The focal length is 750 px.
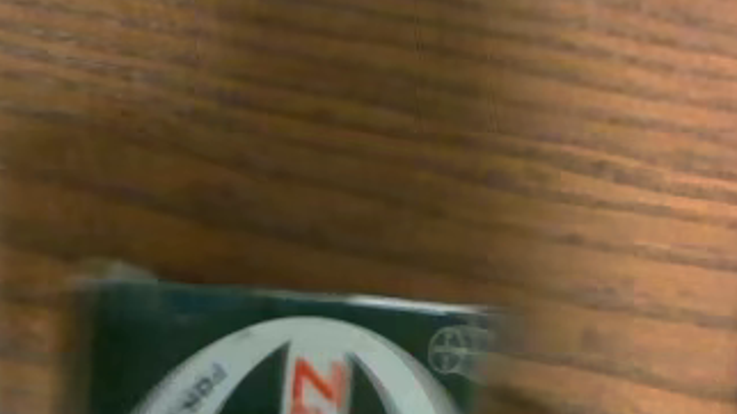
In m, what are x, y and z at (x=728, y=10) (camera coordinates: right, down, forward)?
(0.075, -0.041, 0.169)

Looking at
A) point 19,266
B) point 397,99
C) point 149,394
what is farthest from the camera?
point 397,99

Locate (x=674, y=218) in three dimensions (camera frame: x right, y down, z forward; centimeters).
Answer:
(6.2, 0.3, 16.2)

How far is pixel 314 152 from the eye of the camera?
143 mm

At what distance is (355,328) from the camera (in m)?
0.11

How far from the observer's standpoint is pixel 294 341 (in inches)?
4.28

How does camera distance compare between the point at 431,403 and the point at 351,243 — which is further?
the point at 351,243

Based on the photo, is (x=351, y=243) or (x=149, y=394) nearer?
(x=149, y=394)

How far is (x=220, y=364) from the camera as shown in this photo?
10.6cm

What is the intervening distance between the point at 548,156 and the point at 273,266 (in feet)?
0.20

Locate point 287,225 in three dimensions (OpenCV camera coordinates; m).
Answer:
(-0.016, 0.004, 0.141)

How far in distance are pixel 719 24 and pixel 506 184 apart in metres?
0.06

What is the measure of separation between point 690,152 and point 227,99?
0.10 meters

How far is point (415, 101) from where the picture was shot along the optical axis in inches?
5.89

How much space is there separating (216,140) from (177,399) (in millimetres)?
53

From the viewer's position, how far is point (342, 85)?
146mm

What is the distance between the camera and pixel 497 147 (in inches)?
6.03

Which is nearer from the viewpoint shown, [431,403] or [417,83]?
[431,403]

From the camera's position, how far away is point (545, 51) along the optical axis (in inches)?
6.20

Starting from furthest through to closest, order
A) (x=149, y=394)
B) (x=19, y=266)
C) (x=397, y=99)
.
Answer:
(x=397, y=99), (x=19, y=266), (x=149, y=394)

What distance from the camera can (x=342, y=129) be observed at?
0.14 m

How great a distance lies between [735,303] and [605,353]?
0.103 ft

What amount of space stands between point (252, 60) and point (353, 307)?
2.13 inches
